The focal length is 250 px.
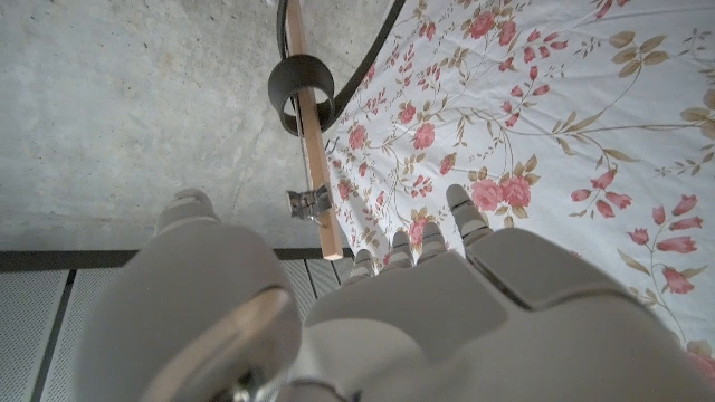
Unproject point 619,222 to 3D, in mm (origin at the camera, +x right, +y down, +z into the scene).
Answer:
(356, 19, 331)

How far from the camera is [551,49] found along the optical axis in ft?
1.367

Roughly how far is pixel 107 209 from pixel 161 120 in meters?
0.421

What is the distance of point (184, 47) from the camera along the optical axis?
712mm

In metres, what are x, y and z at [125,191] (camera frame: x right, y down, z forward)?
(-0.834, -0.052, 0.916)

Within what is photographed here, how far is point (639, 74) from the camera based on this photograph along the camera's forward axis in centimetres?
33.4

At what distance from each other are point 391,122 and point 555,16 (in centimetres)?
37.4

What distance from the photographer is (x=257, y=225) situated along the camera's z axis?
1.311 m

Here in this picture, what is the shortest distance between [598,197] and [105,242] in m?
1.526

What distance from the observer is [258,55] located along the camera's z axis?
0.800 m

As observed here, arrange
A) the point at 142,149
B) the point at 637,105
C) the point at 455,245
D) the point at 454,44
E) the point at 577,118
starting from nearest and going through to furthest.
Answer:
1. the point at 637,105
2. the point at 577,118
3. the point at 455,245
4. the point at 454,44
5. the point at 142,149

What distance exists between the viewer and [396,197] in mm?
648

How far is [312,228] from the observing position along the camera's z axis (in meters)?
1.531

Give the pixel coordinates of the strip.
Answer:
[313, 168]

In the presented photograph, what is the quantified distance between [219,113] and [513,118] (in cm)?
87.5

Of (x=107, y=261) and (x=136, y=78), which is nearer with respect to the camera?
(x=136, y=78)

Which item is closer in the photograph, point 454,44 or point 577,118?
point 577,118

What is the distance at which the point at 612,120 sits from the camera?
34.9cm
